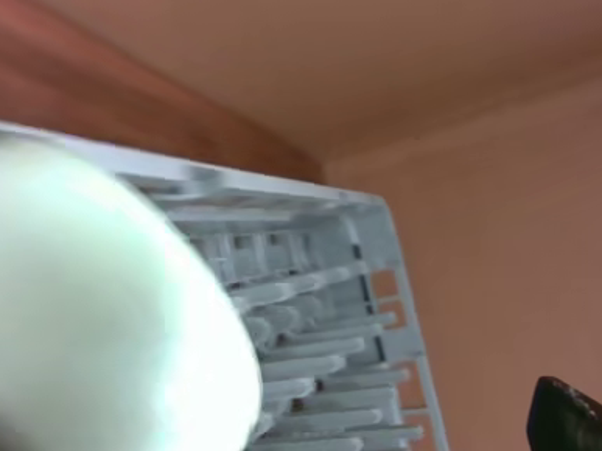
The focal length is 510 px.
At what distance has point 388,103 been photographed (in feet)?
1.64

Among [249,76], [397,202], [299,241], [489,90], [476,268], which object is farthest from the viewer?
[397,202]

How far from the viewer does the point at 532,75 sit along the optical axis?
0.50 m

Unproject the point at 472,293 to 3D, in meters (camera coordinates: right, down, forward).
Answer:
(0.191, 0.075, 0.560)

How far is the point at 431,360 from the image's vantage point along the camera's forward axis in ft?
1.88

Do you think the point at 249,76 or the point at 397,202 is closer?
the point at 249,76

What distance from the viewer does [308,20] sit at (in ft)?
1.13

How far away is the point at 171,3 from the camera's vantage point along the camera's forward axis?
301mm

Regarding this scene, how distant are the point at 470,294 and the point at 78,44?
45.4 centimetres

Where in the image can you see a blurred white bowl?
[50, 308]

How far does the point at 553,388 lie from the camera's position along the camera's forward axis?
0.285ft

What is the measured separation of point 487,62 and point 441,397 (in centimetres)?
35.7

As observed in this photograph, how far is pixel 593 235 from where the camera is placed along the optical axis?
1.674ft

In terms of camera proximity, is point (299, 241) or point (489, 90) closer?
point (299, 241)

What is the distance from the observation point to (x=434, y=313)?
0.58 metres

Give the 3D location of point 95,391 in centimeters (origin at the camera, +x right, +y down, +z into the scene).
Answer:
(-3.8, 3.1, 9.4)

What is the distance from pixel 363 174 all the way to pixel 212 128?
251mm

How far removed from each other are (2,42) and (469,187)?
469mm
